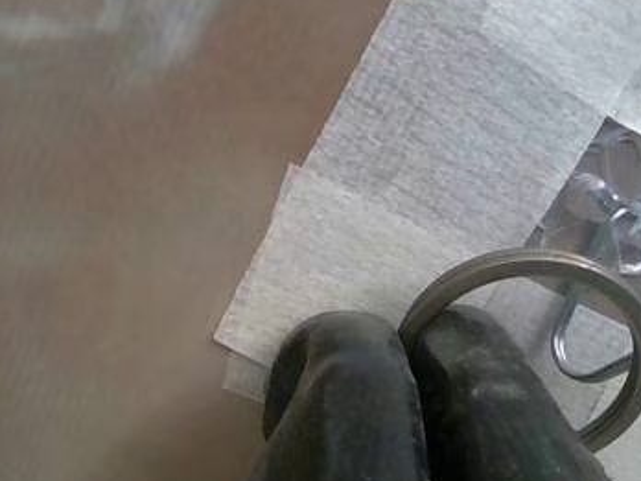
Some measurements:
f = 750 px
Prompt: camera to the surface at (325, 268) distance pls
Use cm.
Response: Close to 11.1 cm.

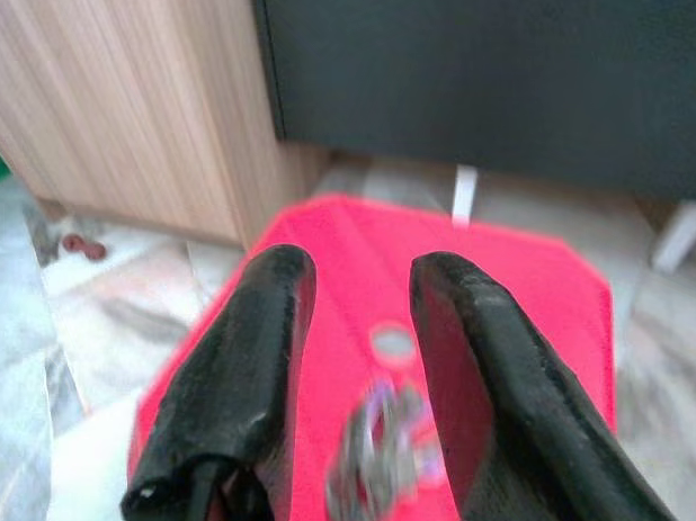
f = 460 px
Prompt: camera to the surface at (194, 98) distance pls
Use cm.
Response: Close to 67.8 cm.

